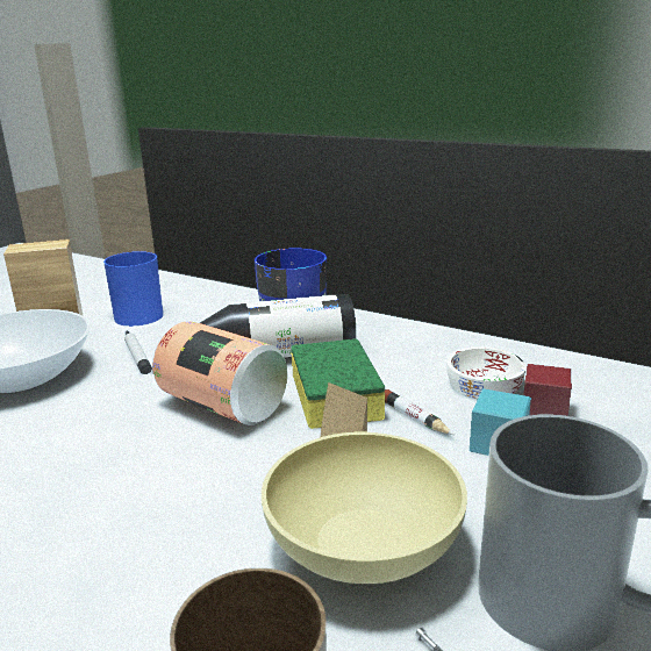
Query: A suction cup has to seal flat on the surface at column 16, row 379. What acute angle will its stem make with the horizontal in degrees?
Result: 36
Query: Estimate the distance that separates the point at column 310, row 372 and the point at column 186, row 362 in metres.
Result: 0.114
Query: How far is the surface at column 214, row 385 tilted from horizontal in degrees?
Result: 75
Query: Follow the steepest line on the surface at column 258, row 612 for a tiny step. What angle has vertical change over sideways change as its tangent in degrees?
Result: 88
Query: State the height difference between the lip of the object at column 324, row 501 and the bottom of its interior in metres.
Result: 0.043
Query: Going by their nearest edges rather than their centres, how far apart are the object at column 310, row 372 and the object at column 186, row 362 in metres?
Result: 0.011
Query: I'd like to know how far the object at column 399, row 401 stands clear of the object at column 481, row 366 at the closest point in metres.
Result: 0.055
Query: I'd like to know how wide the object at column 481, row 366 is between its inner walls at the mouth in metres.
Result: 0.068
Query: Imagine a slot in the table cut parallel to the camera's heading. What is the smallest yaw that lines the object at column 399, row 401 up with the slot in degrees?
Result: 36
